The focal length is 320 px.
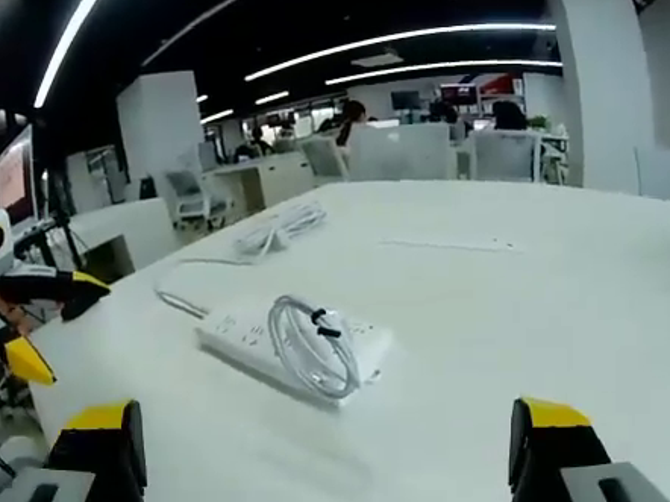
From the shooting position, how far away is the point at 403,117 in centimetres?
462.9

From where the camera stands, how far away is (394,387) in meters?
0.243

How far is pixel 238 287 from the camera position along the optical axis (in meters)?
0.473

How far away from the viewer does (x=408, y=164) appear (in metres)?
1.275

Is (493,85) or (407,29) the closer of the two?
(407,29)

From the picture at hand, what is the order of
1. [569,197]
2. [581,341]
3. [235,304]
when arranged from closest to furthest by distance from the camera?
[581,341] < [235,304] < [569,197]

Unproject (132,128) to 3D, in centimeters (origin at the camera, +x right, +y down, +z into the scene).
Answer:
(-298.9, -188.2, 384.1)

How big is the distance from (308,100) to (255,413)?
5413mm

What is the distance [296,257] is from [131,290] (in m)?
0.337

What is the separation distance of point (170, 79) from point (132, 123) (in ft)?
2.892

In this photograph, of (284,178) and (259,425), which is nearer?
(259,425)

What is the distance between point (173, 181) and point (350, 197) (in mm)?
2869

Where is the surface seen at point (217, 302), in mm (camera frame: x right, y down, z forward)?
(-168, 73, 434)

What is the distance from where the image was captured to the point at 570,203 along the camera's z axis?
2.135 feet

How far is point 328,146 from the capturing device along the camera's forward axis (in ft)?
7.157

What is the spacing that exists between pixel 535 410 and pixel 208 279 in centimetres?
52.0

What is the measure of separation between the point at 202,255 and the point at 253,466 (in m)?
0.540

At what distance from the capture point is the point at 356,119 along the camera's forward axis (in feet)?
7.923

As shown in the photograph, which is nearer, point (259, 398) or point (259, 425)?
point (259, 425)

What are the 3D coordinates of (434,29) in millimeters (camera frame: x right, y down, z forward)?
(1423, -3170, 3615)

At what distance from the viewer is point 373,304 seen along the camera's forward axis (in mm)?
375

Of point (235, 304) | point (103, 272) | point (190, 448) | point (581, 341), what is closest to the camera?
point (190, 448)

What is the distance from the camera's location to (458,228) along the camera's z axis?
583 millimetres
